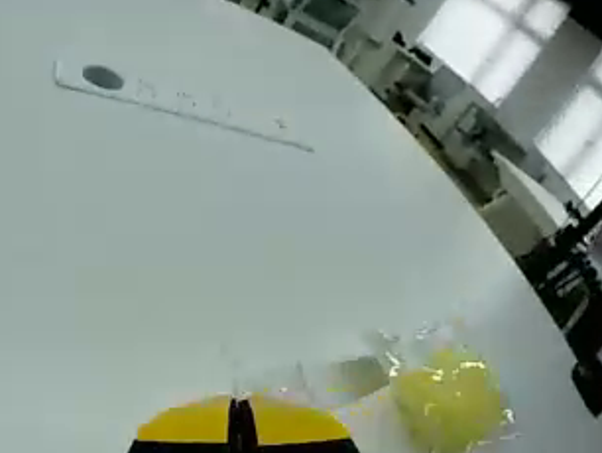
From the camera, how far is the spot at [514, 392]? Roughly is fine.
approximately 374 mm
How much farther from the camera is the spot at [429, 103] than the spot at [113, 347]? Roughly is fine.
approximately 4101 mm
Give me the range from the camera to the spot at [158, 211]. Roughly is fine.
approximately 256 mm
